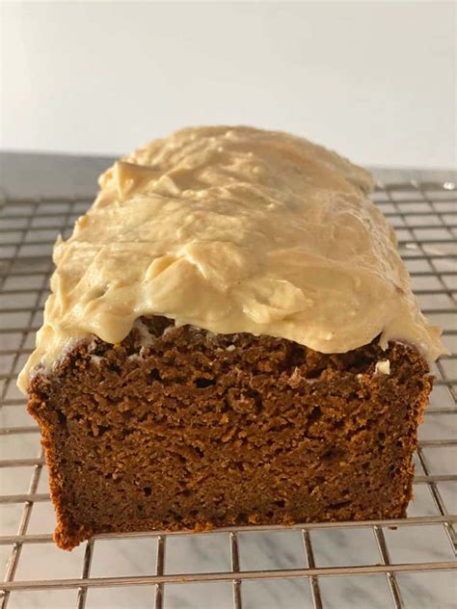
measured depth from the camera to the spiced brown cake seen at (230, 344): 35.1 cm
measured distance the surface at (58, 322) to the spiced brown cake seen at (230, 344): 5.2 cm
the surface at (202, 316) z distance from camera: 34.5 cm
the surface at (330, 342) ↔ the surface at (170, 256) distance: 5.5 cm
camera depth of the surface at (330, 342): 34.2 cm
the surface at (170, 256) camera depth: 35.8 cm
